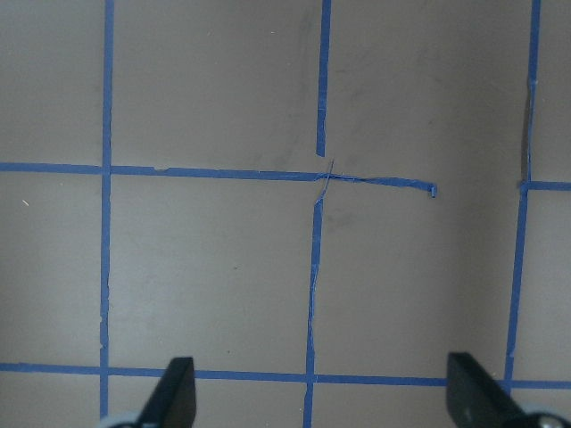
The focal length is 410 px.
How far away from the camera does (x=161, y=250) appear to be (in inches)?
19.09

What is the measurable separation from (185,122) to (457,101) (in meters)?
0.31

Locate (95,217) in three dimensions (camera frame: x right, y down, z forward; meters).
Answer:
(-0.223, 0.004, 0.481)

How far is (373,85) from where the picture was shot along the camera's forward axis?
47.0cm

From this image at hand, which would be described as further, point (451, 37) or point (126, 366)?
point (126, 366)

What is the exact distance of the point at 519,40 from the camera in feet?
1.53

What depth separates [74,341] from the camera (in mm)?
494

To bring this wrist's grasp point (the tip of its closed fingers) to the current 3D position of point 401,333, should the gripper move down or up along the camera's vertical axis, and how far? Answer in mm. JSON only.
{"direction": "down", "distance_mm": 85}

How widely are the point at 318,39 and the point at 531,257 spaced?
353 millimetres

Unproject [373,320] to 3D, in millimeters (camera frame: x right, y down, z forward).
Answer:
(102, 126, 492)

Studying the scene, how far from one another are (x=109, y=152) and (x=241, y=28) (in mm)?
205

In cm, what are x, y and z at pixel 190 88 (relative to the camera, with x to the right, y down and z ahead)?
(-11.0, -14.2, 47.0)

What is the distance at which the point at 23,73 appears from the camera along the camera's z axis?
46.7 cm

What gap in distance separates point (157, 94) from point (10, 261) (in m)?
0.26

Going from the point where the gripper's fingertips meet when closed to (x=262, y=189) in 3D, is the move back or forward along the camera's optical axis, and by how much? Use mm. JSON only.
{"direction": "forward", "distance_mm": 319}

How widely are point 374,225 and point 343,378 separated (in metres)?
0.19

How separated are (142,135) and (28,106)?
0.13 meters

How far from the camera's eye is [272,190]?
0.48 metres

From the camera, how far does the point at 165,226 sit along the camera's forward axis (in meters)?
0.48

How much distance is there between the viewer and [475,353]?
49.5 centimetres

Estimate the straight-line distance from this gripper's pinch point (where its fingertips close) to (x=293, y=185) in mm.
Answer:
331

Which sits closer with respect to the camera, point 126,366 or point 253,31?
point 253,31

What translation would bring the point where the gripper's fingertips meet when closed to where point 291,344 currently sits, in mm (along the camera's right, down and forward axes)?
(-7, 98, 334)

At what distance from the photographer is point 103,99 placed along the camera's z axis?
1.543 feet

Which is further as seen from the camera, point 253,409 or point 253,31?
point 253,409
